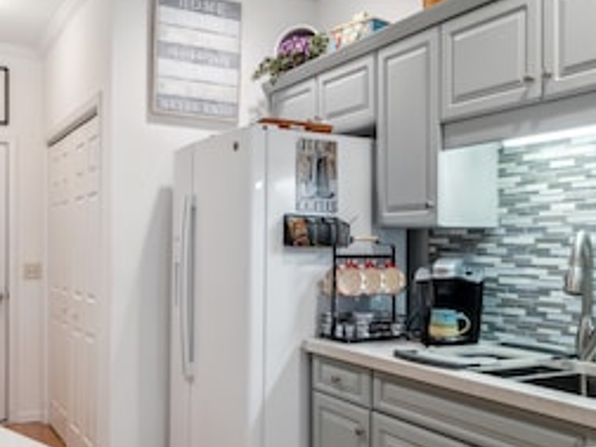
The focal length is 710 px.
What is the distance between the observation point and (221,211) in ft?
9.60

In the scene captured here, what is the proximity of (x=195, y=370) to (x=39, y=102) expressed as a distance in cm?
281

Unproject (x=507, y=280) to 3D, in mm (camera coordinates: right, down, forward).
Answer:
(790, 221, 2753)

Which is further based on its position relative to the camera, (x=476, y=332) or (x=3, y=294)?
(x=3, y=294)

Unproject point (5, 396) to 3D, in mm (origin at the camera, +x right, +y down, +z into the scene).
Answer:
(-2075, 1224, 4847)

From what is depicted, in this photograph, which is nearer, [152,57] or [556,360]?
[556,360]

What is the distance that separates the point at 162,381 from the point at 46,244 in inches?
76.7

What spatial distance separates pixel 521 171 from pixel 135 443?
218cm

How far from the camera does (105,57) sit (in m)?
3.47

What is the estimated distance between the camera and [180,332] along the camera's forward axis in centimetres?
321

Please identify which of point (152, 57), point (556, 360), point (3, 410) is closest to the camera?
point (556, 360)

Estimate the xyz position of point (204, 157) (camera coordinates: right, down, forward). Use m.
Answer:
(-0.42, -0.29, 3.07)

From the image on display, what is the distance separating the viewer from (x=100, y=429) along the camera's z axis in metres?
3.46

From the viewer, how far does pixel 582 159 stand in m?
2.45

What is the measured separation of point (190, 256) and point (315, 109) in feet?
2.92

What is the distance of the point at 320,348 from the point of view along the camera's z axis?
273cm

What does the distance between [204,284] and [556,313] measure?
1416 millimetres

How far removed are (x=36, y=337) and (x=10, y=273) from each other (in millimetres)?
492

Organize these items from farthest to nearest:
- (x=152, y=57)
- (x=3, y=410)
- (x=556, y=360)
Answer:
(x=3, y=410), (x=152, y=57), (x=556, y=360)

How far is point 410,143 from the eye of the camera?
275 cm

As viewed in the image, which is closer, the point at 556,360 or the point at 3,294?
the point at 556,360

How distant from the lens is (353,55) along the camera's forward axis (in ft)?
10.0

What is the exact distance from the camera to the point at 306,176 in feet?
9.28
